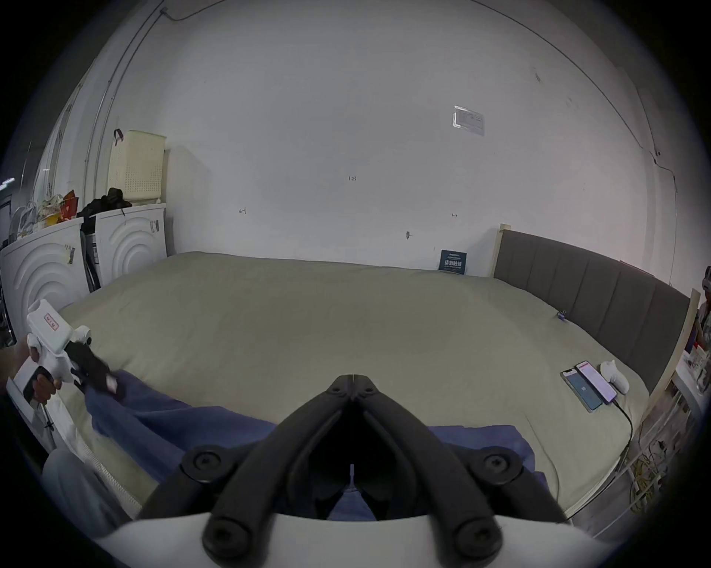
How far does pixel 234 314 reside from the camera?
0.492 metres

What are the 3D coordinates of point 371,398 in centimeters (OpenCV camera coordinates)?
(0.7, 5.0, 8.3)

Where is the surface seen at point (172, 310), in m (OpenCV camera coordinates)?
(-0.528, 0.076, 0.451)

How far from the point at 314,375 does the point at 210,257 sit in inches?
43.25

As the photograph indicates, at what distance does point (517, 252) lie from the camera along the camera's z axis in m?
0.910

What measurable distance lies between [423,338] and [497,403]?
0.766ft

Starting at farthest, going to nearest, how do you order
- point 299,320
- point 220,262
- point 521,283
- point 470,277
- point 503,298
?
1. point 470,277
2. point 220,262
3. point 521,283
4. point 503,298
5. point 299,320

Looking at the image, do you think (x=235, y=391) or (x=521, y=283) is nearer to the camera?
(x=235, y=391)

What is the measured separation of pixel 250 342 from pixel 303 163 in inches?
39.90

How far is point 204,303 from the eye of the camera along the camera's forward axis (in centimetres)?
52.9

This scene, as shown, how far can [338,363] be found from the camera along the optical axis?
37.8 centimetres

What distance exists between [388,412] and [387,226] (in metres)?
1.148

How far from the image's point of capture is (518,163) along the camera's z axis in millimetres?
979

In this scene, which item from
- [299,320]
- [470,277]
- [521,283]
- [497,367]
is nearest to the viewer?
[497,367]

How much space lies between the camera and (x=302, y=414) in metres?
0.071

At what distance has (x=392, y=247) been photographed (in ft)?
3.878

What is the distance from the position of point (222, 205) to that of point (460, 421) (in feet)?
4.836

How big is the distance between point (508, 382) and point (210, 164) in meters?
1.702

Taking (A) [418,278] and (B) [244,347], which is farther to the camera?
(A) [418,278]

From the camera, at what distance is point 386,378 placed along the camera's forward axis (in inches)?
13.79

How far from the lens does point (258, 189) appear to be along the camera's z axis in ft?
3.491

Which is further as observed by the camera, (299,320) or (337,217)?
(337,217)

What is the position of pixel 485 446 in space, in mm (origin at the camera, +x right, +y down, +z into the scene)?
(178, 223, 195)
